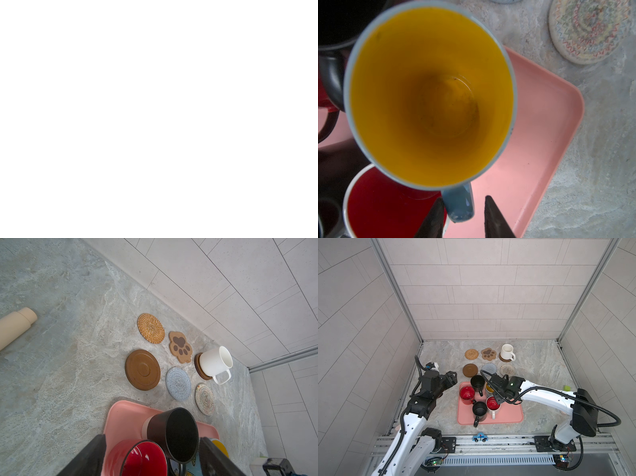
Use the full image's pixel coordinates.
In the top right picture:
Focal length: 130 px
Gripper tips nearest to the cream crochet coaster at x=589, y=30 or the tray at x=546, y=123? tray
